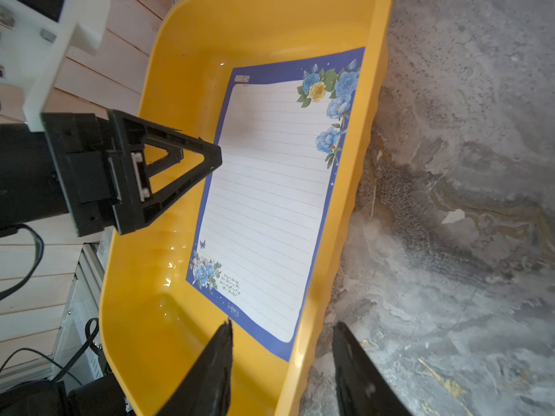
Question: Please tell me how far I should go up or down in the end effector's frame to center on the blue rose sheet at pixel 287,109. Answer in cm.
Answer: up by 6.5 centimetres

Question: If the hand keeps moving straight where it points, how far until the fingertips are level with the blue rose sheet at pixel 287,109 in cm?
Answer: 17.5 centimetres

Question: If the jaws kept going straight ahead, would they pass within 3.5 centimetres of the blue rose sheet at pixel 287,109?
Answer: nope

